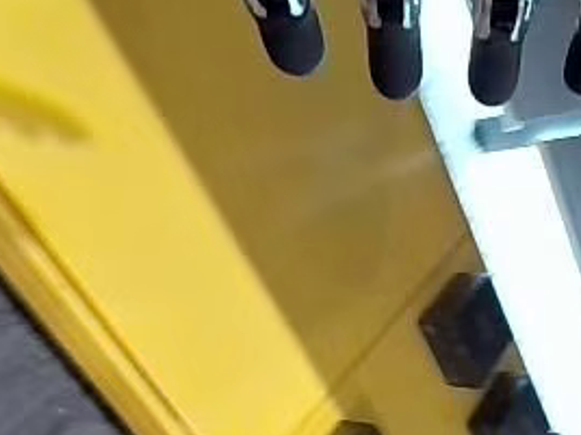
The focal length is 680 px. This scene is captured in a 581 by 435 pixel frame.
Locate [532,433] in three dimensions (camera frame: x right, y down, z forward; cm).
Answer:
(30.1, 27.5, 80.4)

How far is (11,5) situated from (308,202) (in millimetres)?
272

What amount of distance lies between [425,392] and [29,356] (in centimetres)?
39.0

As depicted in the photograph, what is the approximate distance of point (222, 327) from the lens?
0.592m

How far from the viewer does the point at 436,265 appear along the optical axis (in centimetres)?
78.8

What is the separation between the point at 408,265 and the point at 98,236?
0.342 meters

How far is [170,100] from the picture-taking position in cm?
57.8

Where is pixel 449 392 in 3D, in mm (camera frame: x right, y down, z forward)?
(182, 204, 761)

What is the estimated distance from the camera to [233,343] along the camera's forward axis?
23.51 inches

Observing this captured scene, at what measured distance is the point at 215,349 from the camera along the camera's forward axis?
588 millimetres

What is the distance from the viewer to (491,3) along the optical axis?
0.166 meters

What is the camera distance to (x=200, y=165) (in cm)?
58.9

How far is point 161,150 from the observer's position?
56.9cm

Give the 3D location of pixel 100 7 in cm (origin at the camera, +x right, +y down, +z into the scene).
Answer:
(-13.0, -15.1, 55.1)

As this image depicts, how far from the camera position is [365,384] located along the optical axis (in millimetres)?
679

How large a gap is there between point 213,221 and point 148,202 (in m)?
0.056
